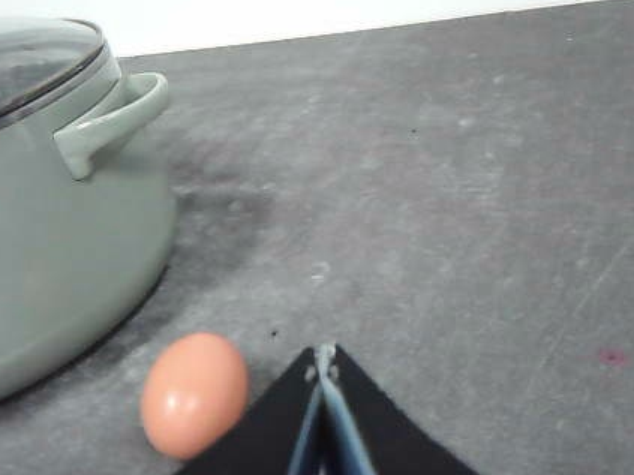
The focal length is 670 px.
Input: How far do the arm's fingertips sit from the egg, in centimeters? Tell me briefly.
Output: Straight-line range from the fingertips to the egg: 15.3 cm.
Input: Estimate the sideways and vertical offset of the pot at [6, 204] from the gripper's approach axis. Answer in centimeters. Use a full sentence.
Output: In the gripper frame, pointing the fingers straight at the pot at [6, 204] calls for a shift of 13.5 cm left and 2.1 cm down.
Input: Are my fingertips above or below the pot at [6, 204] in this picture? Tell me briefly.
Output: In the picture, the fingertips are below the pot at [6, 204].
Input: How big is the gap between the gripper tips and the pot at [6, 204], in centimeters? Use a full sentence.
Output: The gap from the gripper tips to the pot is around 21.1 cm.
